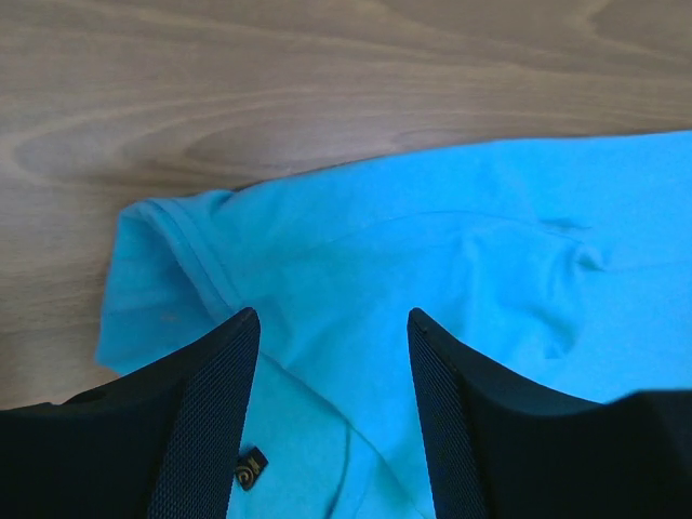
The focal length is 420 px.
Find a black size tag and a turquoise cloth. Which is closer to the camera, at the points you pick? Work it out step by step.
Black size tag: at (251, 465), depth ≈ 19.7 cm
Turquoise cloth: at (544, 249), depth ≈ 24.7 cm
Comparison: 19.7 < 24.7
Closer: black size tag
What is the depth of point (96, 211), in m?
0.161
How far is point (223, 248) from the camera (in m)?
0.179
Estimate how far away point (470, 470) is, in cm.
7.0
